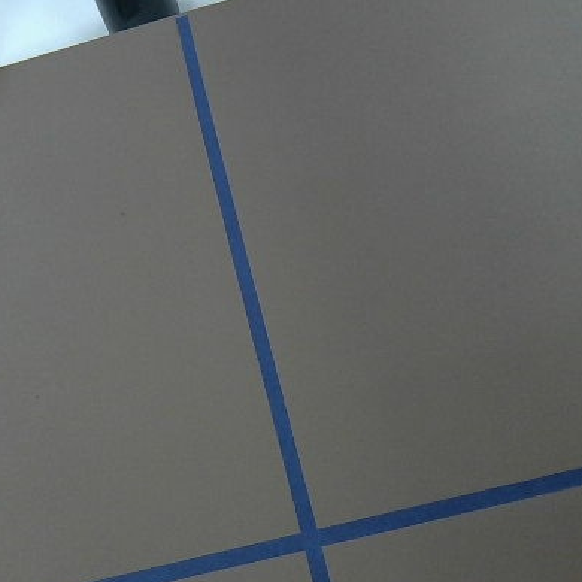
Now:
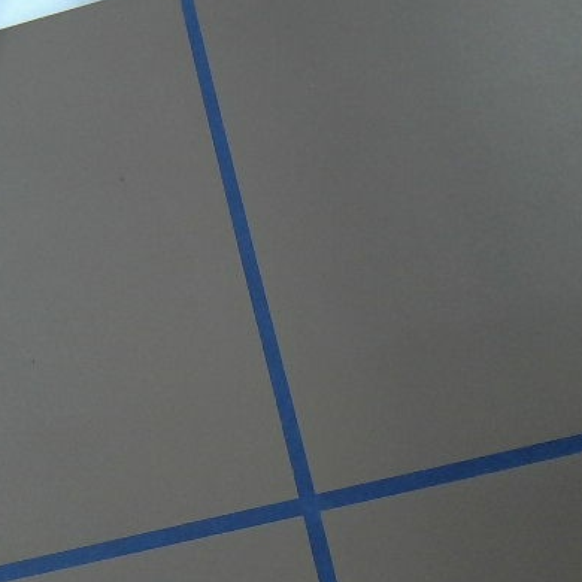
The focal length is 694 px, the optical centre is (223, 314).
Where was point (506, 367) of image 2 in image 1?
[505, 401]
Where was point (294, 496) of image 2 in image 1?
[296, 530]
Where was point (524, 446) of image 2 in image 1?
[524, 481]
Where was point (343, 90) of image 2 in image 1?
[341, 124]
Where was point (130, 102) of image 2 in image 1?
[131, 138]
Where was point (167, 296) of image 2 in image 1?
[169, 331]
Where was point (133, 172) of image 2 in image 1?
[134, 207]
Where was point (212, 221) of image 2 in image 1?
[213, 256]
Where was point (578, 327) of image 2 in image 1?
[576, 360]
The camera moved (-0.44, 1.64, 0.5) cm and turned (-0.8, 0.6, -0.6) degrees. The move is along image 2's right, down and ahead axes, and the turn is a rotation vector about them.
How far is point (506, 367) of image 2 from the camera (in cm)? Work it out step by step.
Match in image 1: (505, 401)
Lens distortion: small
Without the rotation = (505, 401) rotated by (0.8, -0.6, 0.6) degrees = (495, 394)
Parallax in y = 394 - 367 = 27 px
Pixels from centre = 394 - 314 = 80 px
Depth = (focal length * move down - pixels from centre * move ahead) / parallax = (694 * 1.64 - 80 * 0.5) / 27 = (1138.16 - 40) / 27 = 1098.16 / 27 = 40.7 cm
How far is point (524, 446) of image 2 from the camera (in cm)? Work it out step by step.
Match in image 1: (524, 481)
Lens distortion: small
Without the rotation = (524, 481) rotated by (0.8, -0.6, 0.6) degrees = (513, 473)
Parallax in y = 473 - 446 = 27 px
Pixels from centre = 473 - 314 = 159 px
Depth = (focal length * move down - pixels from centre * move ahead) / parallax = (694 * 1.64 - 159 * 0.5) / 27 = (1138.16 - 79.5) / 27 = 1058.66 / 27 = 39.2 cm
